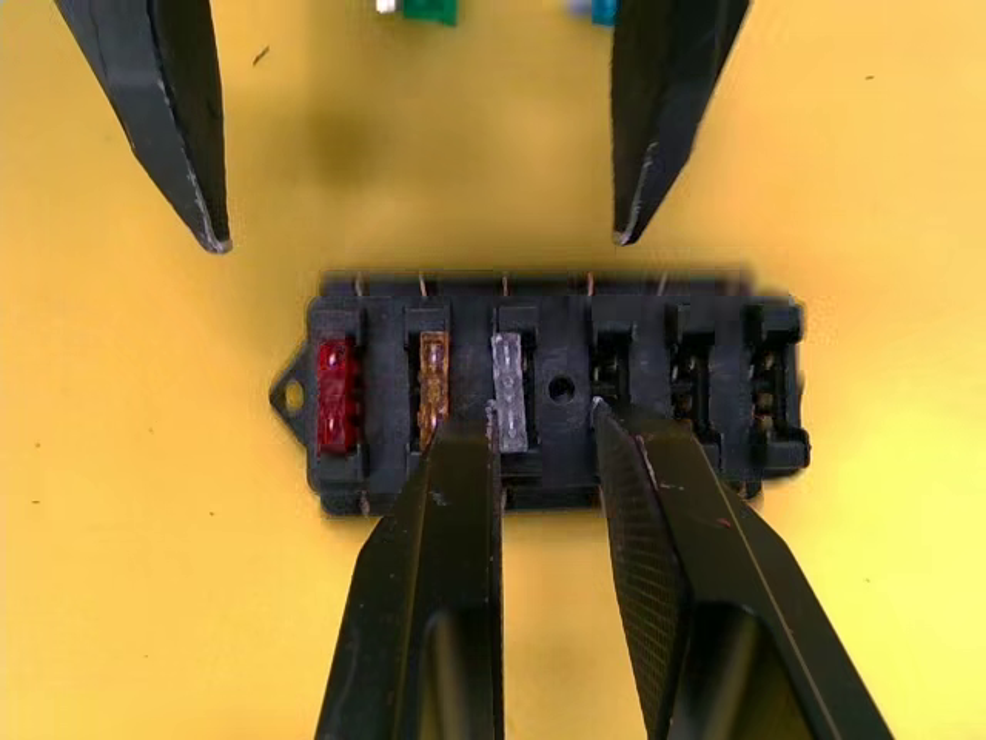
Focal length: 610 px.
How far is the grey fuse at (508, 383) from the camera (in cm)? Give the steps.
Physical size: about 2.3 cm
Edge pixels: (506, 333), (513, 453)
Apparent size = sqrt((513 - 506)^2 + (453 - 333)^2) = 120 px
Depth = focal length * physical size / apparent size = 610 * 2.3 / 120 = 11.7 cm
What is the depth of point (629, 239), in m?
0.116
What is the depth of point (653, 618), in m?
0.067
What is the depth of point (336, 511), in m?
0.122
